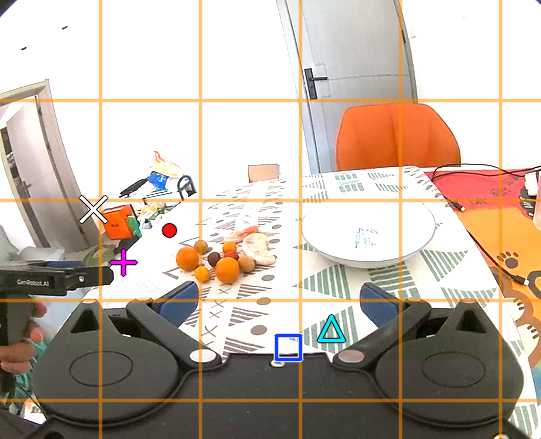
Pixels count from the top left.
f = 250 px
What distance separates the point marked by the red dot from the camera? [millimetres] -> 557
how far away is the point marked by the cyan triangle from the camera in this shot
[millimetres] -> 255
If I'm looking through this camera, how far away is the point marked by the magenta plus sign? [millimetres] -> 467
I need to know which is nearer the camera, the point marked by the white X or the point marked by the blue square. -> point marked by the blue square
